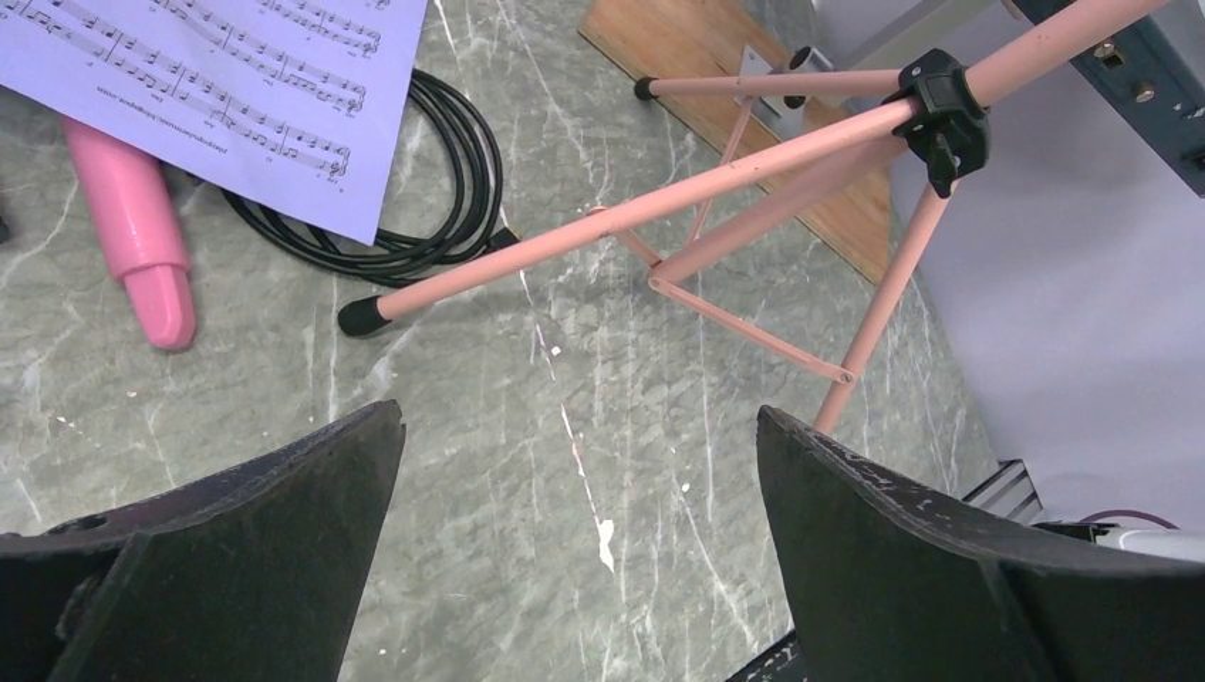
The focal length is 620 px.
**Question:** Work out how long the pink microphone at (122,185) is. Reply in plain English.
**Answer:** Based on the photo, the length of the pink microphone at (122,185) is estimated at 10.3 centimetres.

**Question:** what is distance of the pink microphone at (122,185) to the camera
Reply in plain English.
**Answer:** The z-distance from the camera to the pink microphone at (122,185) is 28.0 centimetres.

